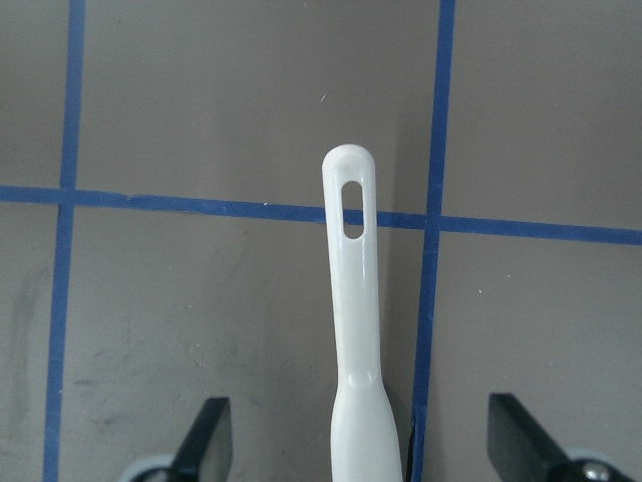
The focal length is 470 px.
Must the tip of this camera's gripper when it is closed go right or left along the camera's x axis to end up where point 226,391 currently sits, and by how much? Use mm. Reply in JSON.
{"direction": "left", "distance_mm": 75}

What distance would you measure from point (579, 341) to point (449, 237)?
0.359ft

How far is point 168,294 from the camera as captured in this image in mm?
300

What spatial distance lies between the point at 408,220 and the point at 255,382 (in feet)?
0.473

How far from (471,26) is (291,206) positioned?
163 mm

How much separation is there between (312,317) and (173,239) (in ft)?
0.337

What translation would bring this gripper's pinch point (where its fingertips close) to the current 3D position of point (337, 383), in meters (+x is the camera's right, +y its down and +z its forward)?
(-0.002, 0.033, 0.142)

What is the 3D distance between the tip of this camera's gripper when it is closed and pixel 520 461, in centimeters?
5.5

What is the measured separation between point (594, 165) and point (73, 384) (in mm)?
366

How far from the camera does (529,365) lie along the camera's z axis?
0.303 m

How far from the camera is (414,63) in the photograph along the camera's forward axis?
297 millimetres

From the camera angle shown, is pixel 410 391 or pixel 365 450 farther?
pixel 410 391

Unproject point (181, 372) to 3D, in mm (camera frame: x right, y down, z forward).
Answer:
(-92, 84, 301)

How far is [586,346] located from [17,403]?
1.222 ft

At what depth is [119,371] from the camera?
0.988 feet

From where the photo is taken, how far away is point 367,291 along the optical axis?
0.885 ft

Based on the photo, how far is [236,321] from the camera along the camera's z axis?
0.301m

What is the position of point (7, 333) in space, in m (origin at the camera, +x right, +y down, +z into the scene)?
(-0.204, 0.059, 0.300)

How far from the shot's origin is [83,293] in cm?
29.9

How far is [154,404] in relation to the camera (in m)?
0.302

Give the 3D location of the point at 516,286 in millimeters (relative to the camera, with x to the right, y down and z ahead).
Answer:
(126, 28, 302)

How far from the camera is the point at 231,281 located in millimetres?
300

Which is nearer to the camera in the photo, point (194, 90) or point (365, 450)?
point (365, 450)

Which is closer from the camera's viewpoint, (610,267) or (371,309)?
(371,309)

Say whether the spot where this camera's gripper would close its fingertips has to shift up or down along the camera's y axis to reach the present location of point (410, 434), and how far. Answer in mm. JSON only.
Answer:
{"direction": "down", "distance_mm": 67}
